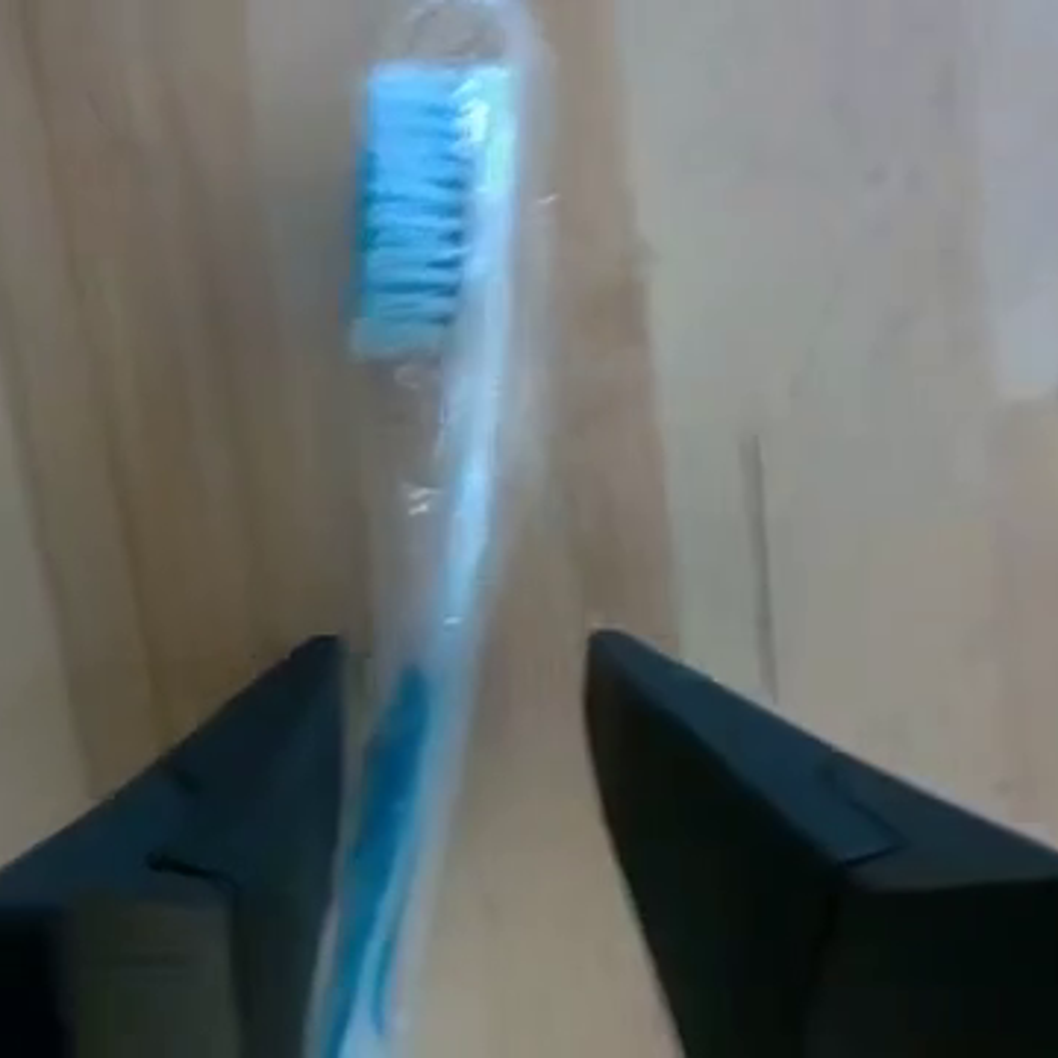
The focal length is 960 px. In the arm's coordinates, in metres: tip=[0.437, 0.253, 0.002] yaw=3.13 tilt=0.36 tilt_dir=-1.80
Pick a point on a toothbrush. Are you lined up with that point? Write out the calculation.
Toothbrush: pixel (439, 333)
Where the gripper would land: (477, 675)
Gap right in the image ≈ -0.005 m
Gap up in the image ≈ 0.039 m
Image right, in the arm's axes = (cos(yaw), sin(yaw)) = (cos(3.13), sin(3.13)) = (-1.000, 0.012)
Image up, in the arm's axes = (-sin(yaw), cos(yaw)) = (-0.012, -1.000)
Move = gap right × image right + gap up × image up = -0.005 × (-1.000, 0.012) + 0.039 × (-0.012, -1.000) = (0.005, -0.039) m
Goal = tip + move = (0.437, 0.253) + (0.005, -0.039) = (0.442, 0.214) m
Length of the move = √(0.005² + (-0.039)²) = 0.039 m
Lined up (within 0.02 m)? 0.039 ≥ 0.02, so no
